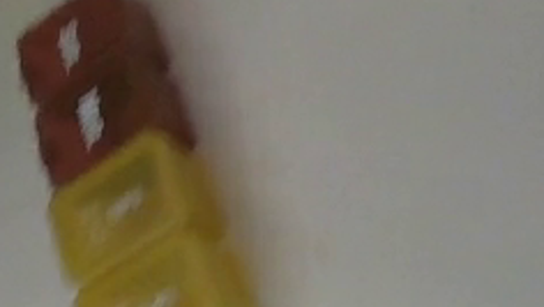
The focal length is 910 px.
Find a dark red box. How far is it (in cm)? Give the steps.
Location: (102, 24)
Edge pixels: (19, 55), (153, 19)
Apparent span = sqrt((153 - 19)^2 + (55 - 19)^2) = 139 px
Real span: about 4.1 cm
Distance from the camera = focal length * real span / apparent span = 910 * 4.1 / 139 = 26.8 cm
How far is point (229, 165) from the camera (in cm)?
25.0
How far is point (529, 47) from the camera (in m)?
0.21
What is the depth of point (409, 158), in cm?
22.2
